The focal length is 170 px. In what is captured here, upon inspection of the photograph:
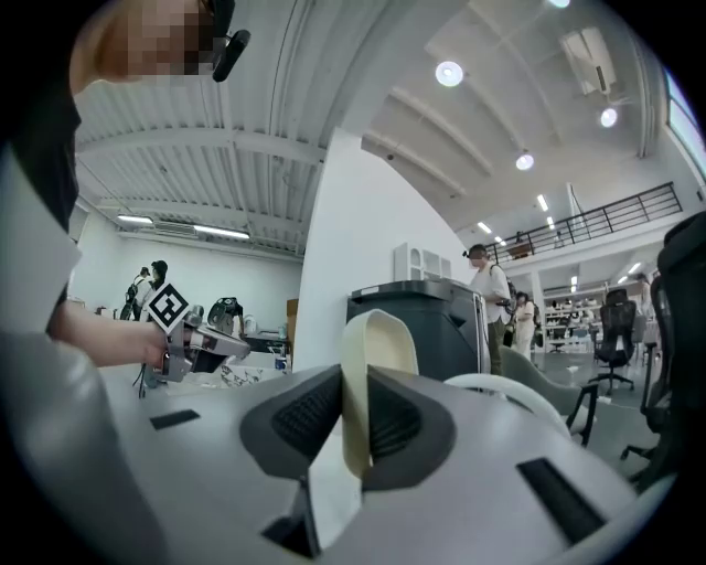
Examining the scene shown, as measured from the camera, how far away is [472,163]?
4137 millimetres

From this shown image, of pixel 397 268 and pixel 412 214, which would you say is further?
pixel 412 214

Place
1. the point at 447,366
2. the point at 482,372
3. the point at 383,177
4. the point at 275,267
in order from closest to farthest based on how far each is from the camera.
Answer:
1. the point at 447,366
2. the point at 482,372
3. the point at 383,177
4. the point at 275,267

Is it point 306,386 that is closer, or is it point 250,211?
point 306,386

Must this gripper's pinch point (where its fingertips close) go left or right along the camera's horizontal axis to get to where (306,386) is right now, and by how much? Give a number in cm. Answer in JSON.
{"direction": "left", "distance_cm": 1.8}

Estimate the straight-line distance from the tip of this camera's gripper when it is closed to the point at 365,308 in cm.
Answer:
73.5

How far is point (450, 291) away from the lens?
0.548 m

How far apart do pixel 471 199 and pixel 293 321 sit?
6.778 meters

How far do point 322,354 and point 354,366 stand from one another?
76.4 cm

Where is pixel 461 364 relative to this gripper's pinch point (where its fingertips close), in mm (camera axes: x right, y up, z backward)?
(401, -245, -412)

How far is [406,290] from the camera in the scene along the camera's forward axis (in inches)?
22.12

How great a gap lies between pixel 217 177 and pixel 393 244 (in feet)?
9.057

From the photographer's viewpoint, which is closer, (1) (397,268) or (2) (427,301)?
(2) (427,301)

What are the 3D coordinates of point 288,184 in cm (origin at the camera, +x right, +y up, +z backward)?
(-93.8, 140.4, -205.9)

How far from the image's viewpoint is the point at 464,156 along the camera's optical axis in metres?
3.958

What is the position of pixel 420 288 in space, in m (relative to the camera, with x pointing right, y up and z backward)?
(0.221, -0.015, -0.536)

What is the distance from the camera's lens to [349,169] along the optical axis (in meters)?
1.047

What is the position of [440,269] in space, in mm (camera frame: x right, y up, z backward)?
(1270, 210, -2298)

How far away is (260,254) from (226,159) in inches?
99.36

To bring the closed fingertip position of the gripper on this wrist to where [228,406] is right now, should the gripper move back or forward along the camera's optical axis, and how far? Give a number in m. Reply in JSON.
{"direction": "back", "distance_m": 0.059}

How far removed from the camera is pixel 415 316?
0.560 meters

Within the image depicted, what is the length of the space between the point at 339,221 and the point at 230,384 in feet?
3.960

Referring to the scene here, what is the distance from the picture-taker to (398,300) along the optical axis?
0.628 metres

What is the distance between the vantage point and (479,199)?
4669mm

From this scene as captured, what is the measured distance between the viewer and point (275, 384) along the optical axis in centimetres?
7.2

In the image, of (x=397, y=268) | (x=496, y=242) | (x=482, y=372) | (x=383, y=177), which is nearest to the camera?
(x=482, y=372)

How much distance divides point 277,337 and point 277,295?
2.275 meters
